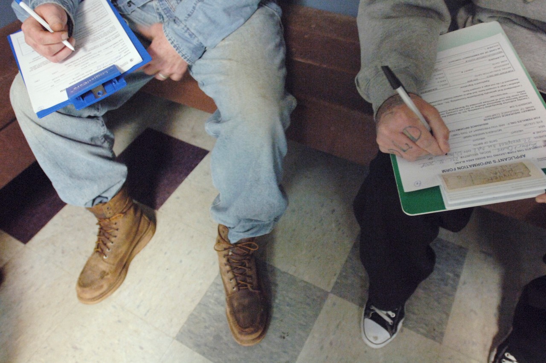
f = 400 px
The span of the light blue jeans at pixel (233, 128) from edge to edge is 0.529 meters.
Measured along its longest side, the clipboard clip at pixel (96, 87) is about 0.101 meters.
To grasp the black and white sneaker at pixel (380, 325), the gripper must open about 0.110 meters.
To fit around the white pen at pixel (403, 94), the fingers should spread 0.012 meters.
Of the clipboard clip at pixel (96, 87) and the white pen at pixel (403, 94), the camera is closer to the white pen.
